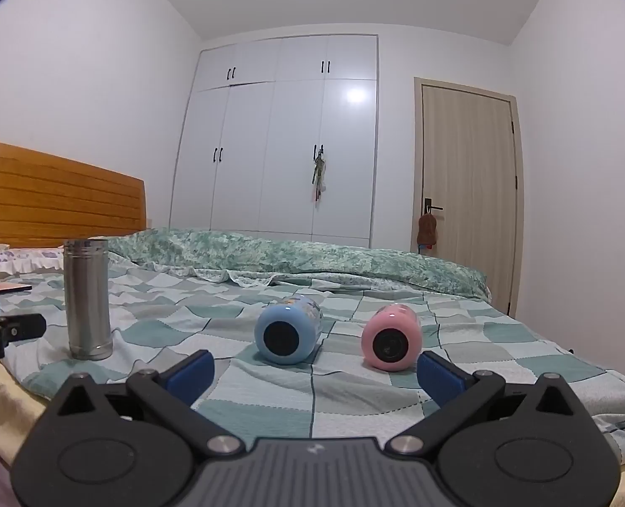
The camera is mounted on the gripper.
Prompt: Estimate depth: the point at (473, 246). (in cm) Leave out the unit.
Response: 219.2

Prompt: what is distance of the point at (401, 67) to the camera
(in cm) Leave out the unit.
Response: 230.0

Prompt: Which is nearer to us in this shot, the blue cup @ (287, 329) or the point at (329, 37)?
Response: blue cup @ (287, 329)

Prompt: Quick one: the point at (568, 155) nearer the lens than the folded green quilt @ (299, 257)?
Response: no

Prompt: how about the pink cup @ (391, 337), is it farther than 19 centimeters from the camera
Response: yes

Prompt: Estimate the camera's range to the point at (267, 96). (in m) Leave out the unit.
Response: 2.491

